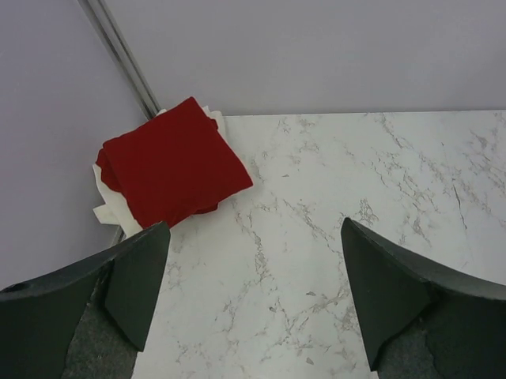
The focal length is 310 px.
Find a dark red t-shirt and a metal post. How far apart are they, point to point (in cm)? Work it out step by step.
Dark red t-shirt: pixel (170, 163), depth ≈ 51.3 cm
Metal post: pixel (122, 54), depth ≈ 61.1 cm
Gap across the image ≈ 25.6 cm
Depth gap = 61.1 − 51.3 = 9.8 cm
Straight-line distance = √(gap across the image² + depth gap²) = √(25.6² + 9.8²) = 27.4 cm
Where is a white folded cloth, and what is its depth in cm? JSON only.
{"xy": [107, 207], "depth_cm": 53.3}
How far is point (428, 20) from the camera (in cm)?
49.6
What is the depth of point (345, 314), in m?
0.444
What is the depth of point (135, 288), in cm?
10.8
